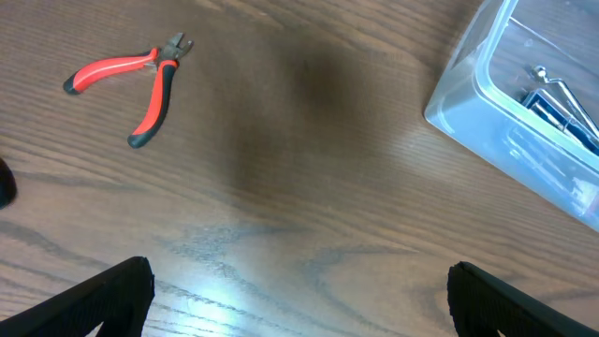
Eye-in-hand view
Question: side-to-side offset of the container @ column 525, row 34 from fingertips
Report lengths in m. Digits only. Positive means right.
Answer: 0.247

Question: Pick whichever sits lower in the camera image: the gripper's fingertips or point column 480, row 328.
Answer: point column 480, row 328

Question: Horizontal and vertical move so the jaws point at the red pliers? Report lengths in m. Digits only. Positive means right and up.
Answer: [-0.124, 0.043]

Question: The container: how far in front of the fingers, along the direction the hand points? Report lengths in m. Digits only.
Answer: 0.294

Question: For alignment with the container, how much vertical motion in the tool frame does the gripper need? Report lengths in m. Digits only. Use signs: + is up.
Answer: 0.060

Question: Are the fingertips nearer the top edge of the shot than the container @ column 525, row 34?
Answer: no

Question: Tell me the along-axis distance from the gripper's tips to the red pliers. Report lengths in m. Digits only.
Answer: 0.217

